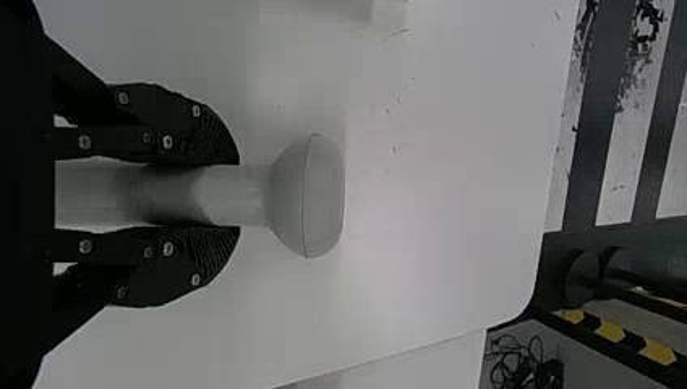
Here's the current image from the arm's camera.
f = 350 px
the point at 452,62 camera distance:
29 cm
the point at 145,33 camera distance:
19 cm
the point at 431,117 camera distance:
29 cm
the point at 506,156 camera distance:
34 cm
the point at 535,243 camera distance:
39 cm
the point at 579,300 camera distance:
188 cm
